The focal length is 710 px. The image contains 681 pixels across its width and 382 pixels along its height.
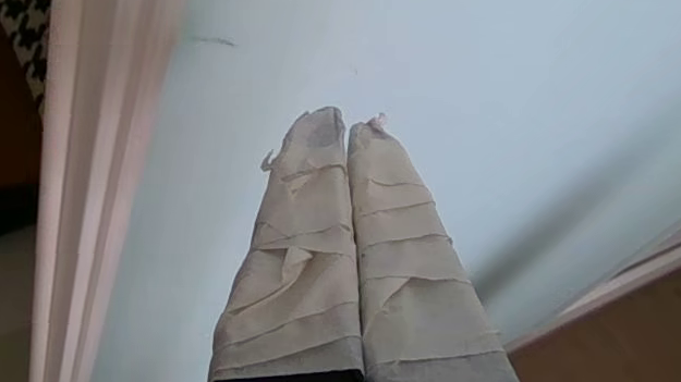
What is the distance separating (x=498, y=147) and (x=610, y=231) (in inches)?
17.28

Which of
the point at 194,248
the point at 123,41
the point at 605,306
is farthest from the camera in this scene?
the point at 605,306

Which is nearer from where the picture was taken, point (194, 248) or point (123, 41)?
point (123, 41)

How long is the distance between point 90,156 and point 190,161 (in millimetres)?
44

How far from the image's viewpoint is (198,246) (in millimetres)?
280

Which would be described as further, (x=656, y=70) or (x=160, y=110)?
(x=656, y=70)

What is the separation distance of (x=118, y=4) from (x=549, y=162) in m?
0.33

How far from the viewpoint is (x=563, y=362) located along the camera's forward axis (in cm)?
131.3

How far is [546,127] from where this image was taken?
14.81 inches

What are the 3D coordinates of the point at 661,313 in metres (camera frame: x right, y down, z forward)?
(0.623, 0.240, 1.452)

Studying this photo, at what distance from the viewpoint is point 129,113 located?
0.18 metres

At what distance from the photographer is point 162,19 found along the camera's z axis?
16.0 centimetres

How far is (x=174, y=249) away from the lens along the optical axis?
0.27 meters

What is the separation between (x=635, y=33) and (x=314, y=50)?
0.622 feet

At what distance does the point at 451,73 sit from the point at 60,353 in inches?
7.42

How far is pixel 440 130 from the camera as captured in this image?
11.85 inches

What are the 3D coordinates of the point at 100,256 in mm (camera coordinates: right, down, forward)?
(-78, 21, 225)

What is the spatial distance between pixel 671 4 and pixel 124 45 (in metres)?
0.27

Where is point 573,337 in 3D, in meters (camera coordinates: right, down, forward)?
(0.422, 0.269, 1.349)

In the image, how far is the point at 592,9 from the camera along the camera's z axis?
0.29 metres

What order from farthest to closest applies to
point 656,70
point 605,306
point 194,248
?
point 605,306 > point 656,70 > point 194,248

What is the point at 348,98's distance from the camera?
0.24m
